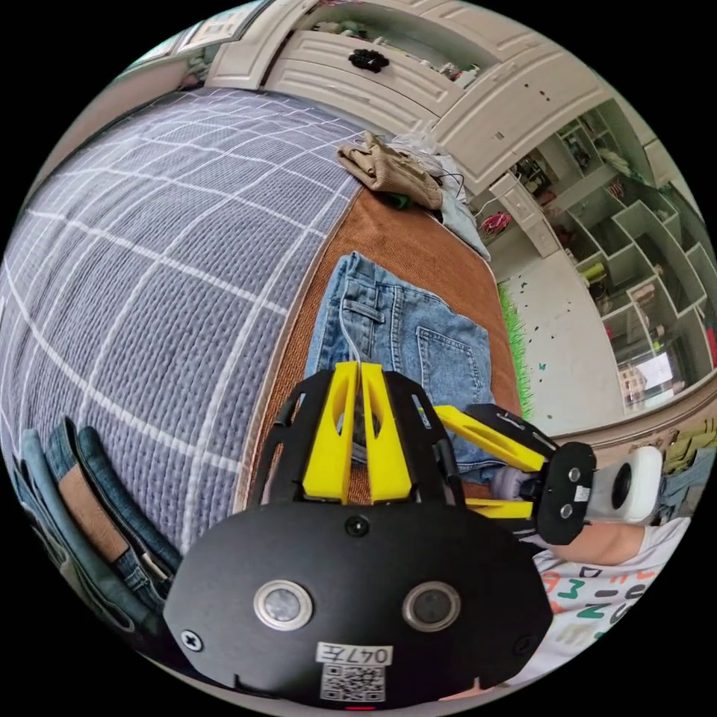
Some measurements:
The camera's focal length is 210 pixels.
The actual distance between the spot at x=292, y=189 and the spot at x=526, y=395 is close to 3.571 m.
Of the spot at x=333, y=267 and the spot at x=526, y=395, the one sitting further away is the spot at x=526, y=395.
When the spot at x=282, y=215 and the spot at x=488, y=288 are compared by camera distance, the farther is the spot at x=488, y=288.
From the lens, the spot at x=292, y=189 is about 0.743 m away.
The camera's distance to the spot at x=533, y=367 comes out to 2.600 m.
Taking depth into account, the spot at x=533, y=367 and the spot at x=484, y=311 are 2.354 m apart.
